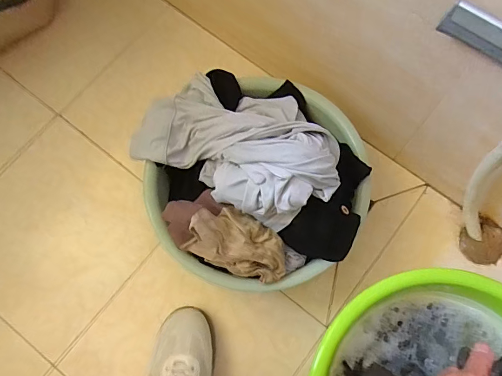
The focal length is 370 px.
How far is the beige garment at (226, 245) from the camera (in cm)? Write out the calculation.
Endpoints: (190, 220), (286, 268)
Actual size ≈ 13.3 cm
Size in pixels = sqrt((286 - 190)^2 + (268 - 220)^2) = 107 px
Depth = focal length * actual size / size in pixels = 370 * 13.3 / 107 = 46.0 cm
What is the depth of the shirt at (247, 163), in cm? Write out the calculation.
Endpoints: (156, 100), (332, 193)
Actual size ≈ 26.0 cm
Size in pixels = sqrt((332 - 156)^2 + (193 - 100)^2) = 199 px
Depth = focal length * actual size / size in pixels = 370 * 26.0 / 199 = 48.3 cm
